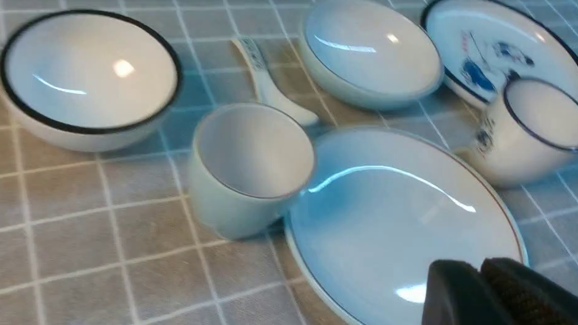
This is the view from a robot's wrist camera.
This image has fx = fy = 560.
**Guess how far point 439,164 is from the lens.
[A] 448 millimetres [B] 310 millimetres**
[A]

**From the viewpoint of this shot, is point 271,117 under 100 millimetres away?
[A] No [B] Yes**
[A]

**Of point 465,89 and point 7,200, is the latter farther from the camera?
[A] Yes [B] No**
[B]

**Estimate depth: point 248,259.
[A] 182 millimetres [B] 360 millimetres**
[B]

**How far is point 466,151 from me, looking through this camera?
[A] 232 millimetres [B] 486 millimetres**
[B]

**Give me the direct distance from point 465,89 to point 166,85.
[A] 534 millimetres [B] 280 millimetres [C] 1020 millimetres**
[B]

